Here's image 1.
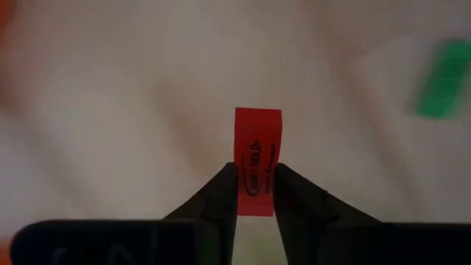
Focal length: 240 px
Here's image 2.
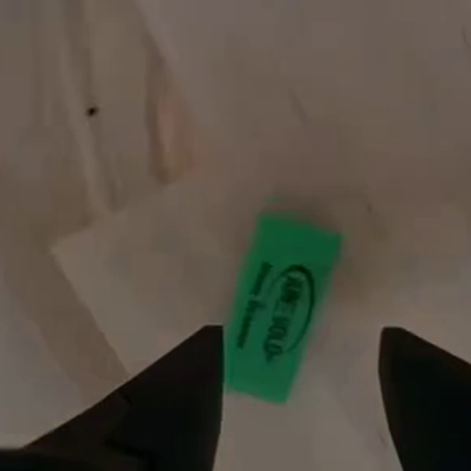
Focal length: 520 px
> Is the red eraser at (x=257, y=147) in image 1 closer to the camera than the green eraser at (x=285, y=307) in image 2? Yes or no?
yes
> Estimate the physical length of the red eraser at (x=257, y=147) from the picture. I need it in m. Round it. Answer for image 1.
around 0.05 meters
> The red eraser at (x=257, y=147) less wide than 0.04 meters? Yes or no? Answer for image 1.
yes
